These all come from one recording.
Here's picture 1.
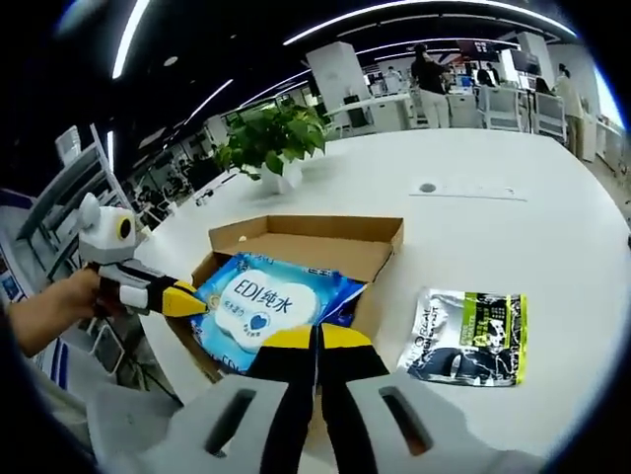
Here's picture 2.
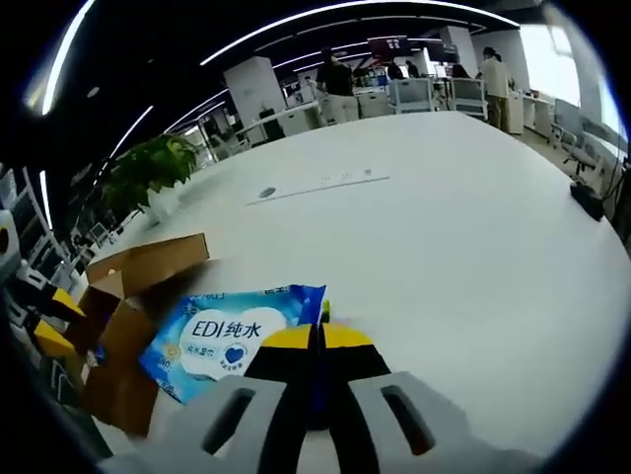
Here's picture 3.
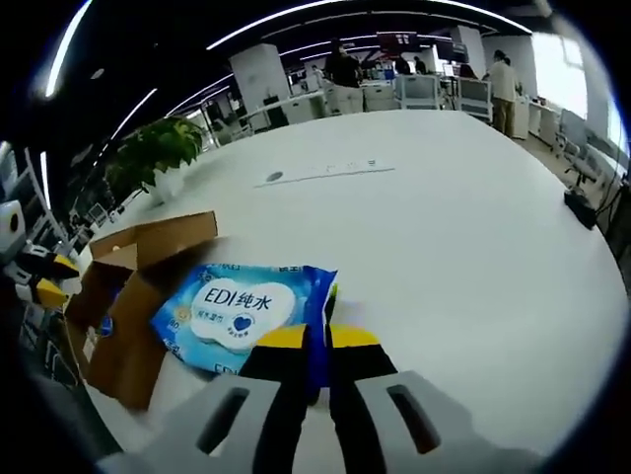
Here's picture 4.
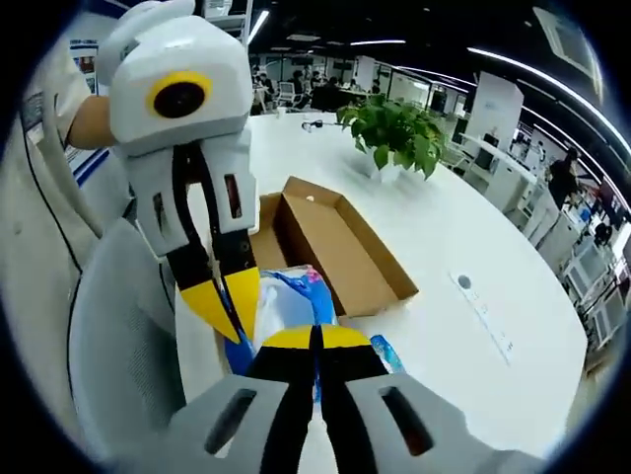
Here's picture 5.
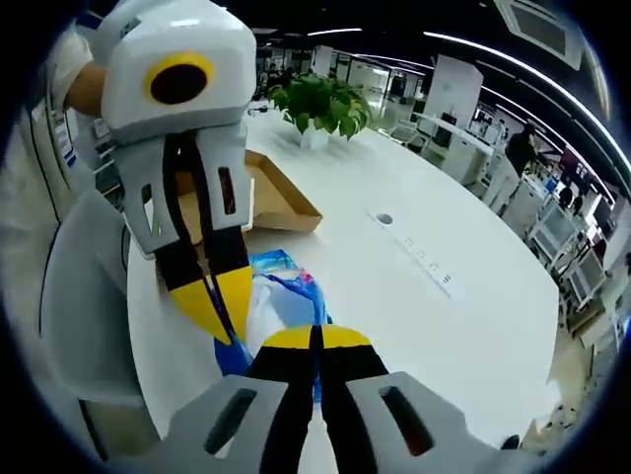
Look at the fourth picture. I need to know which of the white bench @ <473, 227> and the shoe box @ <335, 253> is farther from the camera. The white bench is further.
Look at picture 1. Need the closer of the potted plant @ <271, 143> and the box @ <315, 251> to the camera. The box is in front.
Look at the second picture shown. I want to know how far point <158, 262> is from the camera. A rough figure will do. 19cm.
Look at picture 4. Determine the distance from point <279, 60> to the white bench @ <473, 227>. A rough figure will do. About 668cm.
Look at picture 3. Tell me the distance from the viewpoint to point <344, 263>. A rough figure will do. It's 22cm away.
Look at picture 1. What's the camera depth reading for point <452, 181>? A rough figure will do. I'd say 41cm.
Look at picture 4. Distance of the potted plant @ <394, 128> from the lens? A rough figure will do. Its depth is about 51cm.
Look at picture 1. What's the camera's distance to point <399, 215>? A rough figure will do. Roughly 39cm from the viewpoint.
